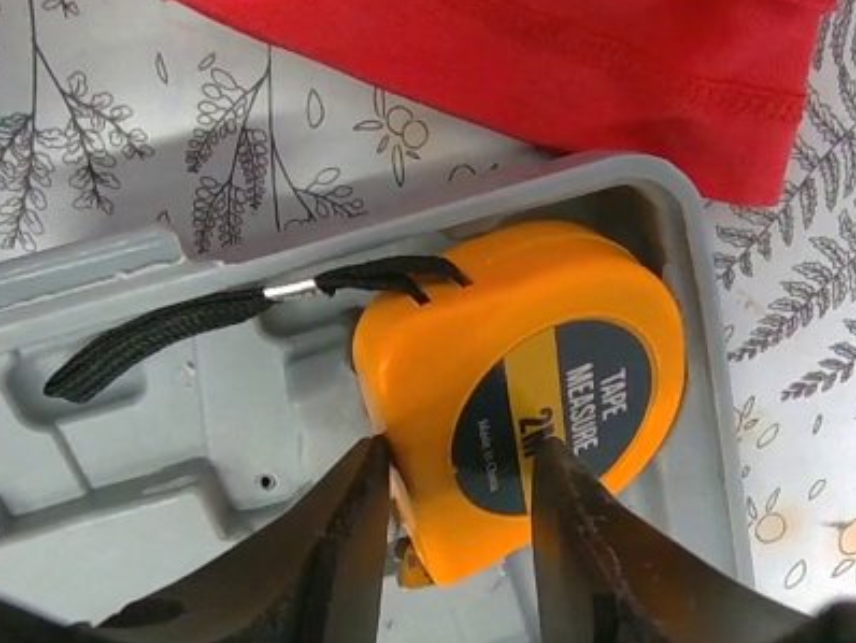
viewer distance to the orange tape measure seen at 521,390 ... 145 millimetres
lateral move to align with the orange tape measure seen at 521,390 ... 11 millimetres to the right
